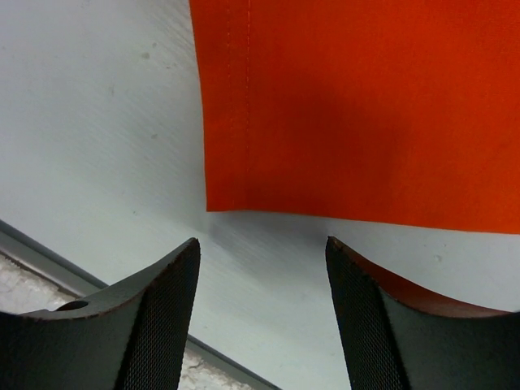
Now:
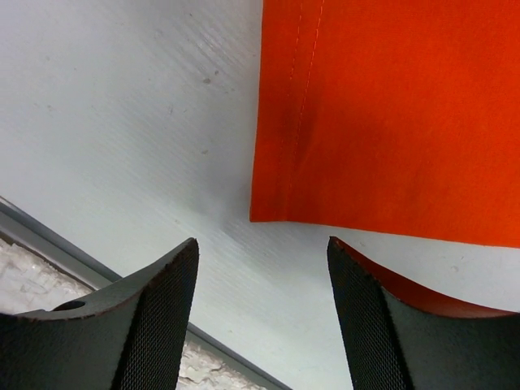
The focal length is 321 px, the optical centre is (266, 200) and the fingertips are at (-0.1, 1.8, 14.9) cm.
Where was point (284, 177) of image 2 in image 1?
[239, 161]
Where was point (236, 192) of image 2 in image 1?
[190, 180]
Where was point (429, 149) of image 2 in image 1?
[398, 124]
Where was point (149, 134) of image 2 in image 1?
[93, 118]
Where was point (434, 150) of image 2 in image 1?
[404, 125]
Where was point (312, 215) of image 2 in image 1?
[274, 203]
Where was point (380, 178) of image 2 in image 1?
[345, 159]
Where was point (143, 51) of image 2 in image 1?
[74, 25]
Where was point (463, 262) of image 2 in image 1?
[446, 251]
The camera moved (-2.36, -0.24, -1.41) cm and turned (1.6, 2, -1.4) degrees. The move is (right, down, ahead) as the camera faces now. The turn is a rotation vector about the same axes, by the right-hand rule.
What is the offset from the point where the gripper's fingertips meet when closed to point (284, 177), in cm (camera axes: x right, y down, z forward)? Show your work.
Match in image 1: (239, 161)
Lens distortion: small
Without the rotation = (239, 161) rotated by (-1.6, -2, 1.4) degrees = (229, 169)
Shift in x = 229 - 284 = -55 px
Pixels from centre = 229 - 266 = -37 px
Depth = (focal length * move right - pixels from centre * move ahead) / shift = (321 * (-2.36) - (-37) * (-1.41)) / (-55) = (-757.56 - 52.17) / (-55) = -809.73 / (-55) = 14.7 cm
Right of the camera = (x - centre x) * depth / focal length = (284 - 266) * 14.7 / 321 = 0.8 cm
Down from the camera = (y - centre y) * depth / focal length = (177 - 200) * 14.7 / 321 = -1.1 cm
Offset = (right, down, depth) - fingertips = (0.8, -1.1, 14.7) - (-0.1, 1.8, 14.9) = (0.9, -2.9, -0.2) cm
If I closed now, would that point be between the fingertips? no
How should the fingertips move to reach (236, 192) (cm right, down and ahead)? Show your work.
Match in image 1: (190, 180)
Lens distortion: small
Without the rotation = (190, 180) rotated by (-1.6, -2, 1.4) degrees = (179, 187)
Shift in x = 179 - 236 = -57 px
Pixels from centre = 179 - 266 = -87 px
Depth = (focal length * move right - pixels from centre * move ahead) / shift = (321 * (-2.36) - (-87) * (-1.41)) / (-57) = (-757.56 - 122.67) / (-57) = -880.23 / (-57) = 15.4 cm
Right of the camera = (x - centre x) * depth / focal length = (236 - 266) * 15.4 / 321 = -1.4 cm
Down from the camera = (y - centre y) * depth / focal length = (192 - 200) * 15.4 / 321 = -0.4 cm
Offset = (right, down, depth) - fingertips = (-1.4, -0.4, 15.4) - (-0.1, 1.8, 14.9) = (-1.3, -2.2, 0.5) cm
If I closed now, would that point be between the fingertips? no
